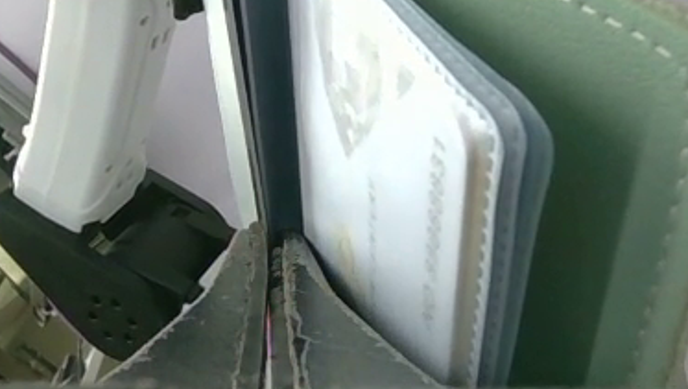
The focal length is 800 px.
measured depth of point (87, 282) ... 16.9 in.
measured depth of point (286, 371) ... 3.3 in.
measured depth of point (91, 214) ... 17.0 in.
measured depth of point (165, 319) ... 16.9 in.
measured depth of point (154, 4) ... 14.3 in.
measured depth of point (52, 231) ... 16.8 in.
